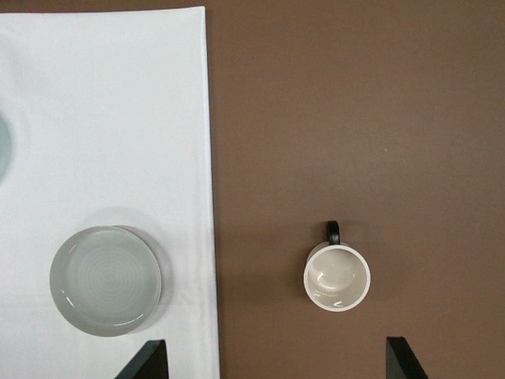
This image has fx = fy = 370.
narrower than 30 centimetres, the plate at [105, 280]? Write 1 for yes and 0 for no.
1
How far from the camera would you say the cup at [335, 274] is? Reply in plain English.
About 59.0 centimetres from the camera.
